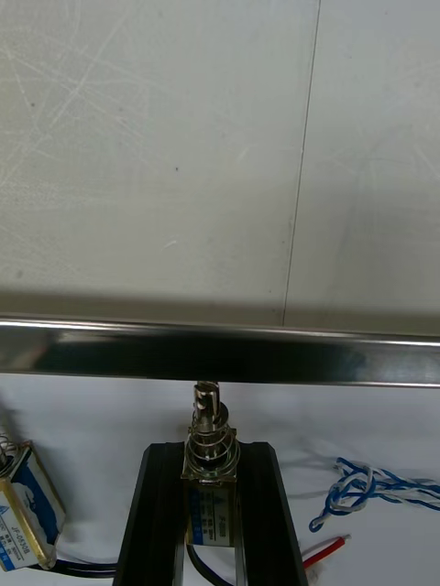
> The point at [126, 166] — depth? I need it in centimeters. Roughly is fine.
9 centimeters
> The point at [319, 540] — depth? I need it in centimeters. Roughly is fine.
13 centimeters
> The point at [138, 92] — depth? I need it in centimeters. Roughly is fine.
9 centimeters
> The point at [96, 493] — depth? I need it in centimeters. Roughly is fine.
12 centimeters
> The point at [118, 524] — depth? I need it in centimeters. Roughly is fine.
12 centimeters
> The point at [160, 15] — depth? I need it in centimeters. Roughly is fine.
8 centimeters
